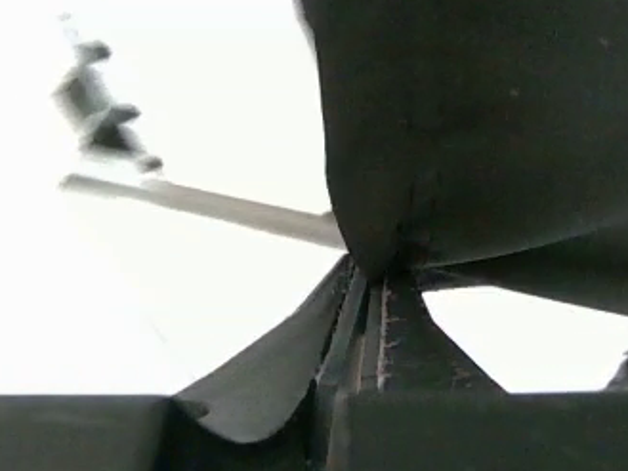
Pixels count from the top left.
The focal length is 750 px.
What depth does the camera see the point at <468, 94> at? 6.2 inches
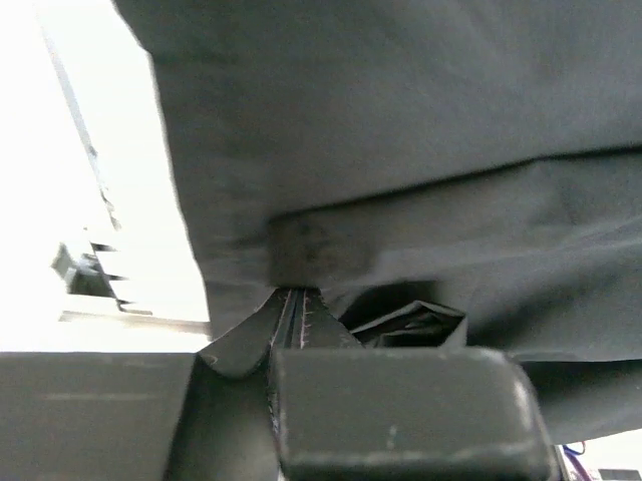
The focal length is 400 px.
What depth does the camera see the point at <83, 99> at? 4.7 inches
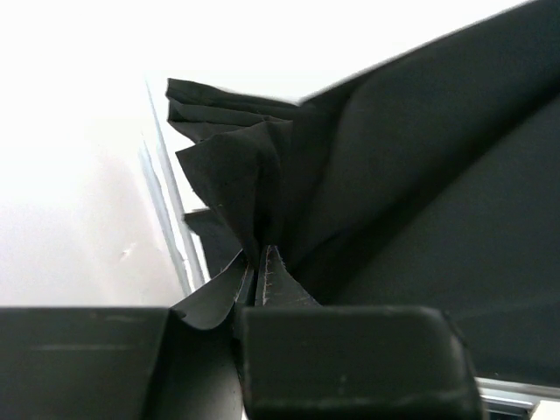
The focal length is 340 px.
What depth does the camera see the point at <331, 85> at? 9.2 inches
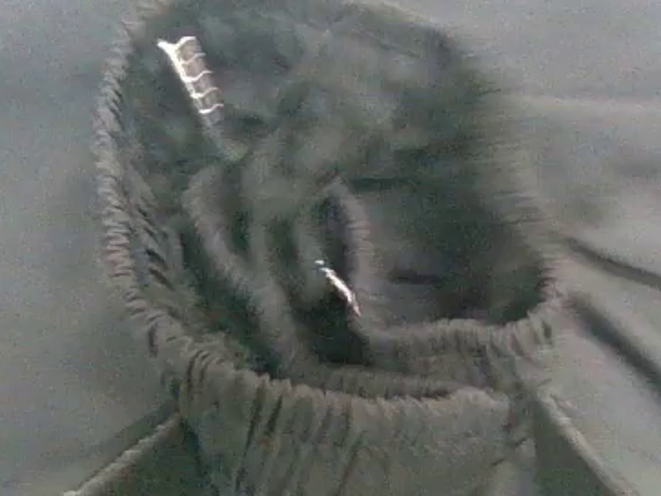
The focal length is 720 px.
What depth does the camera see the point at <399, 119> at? 6.6 inches
